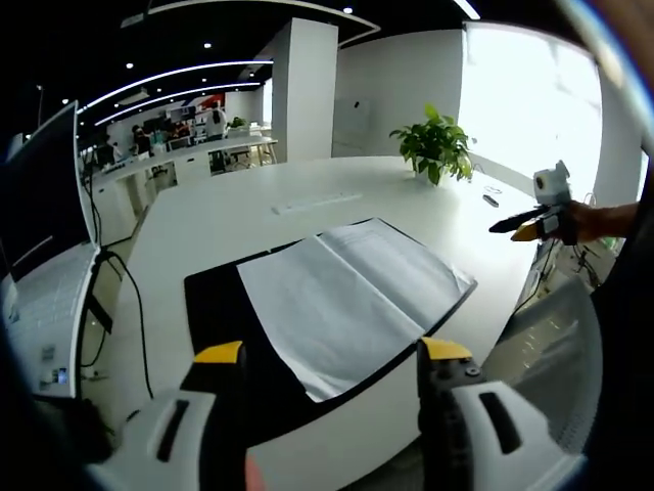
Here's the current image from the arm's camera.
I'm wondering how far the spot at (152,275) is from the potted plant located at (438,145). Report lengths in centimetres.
105 cm.
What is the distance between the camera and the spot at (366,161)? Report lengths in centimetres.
125 cm.
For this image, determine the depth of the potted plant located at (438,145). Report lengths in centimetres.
76 cm.
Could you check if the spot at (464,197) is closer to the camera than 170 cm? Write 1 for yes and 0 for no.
1
